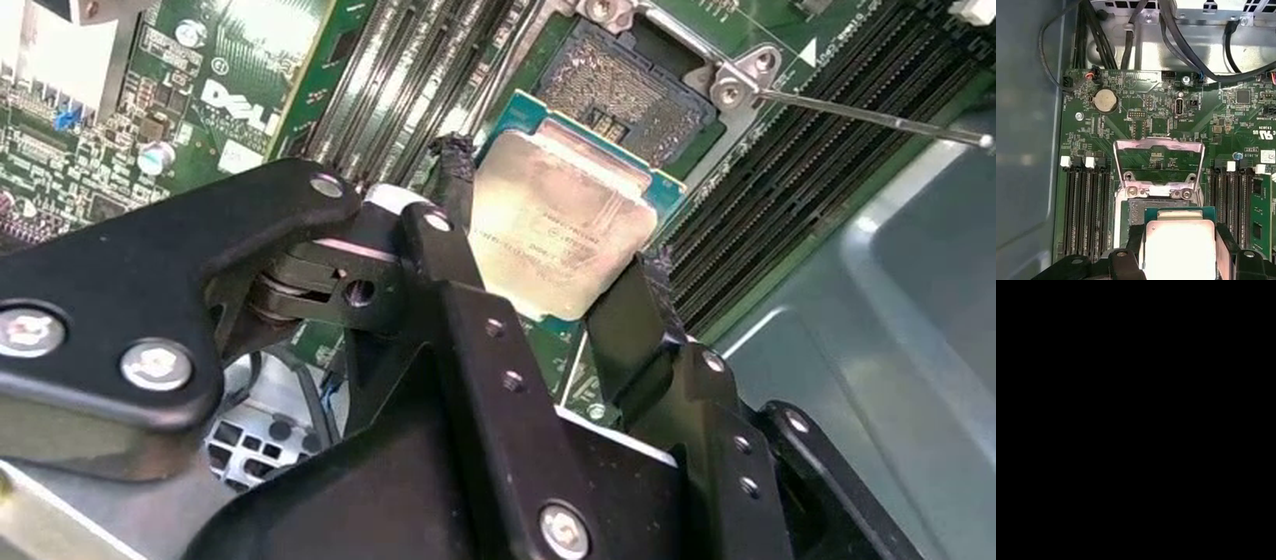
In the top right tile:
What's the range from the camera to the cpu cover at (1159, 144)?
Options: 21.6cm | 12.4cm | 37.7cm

21.6cm

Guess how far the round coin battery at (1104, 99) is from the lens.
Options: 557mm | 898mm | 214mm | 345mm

214mm

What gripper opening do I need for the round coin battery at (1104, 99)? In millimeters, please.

23mm

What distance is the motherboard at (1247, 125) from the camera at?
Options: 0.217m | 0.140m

0.217m

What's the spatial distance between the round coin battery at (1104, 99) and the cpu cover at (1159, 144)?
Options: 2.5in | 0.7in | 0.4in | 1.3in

2.5in

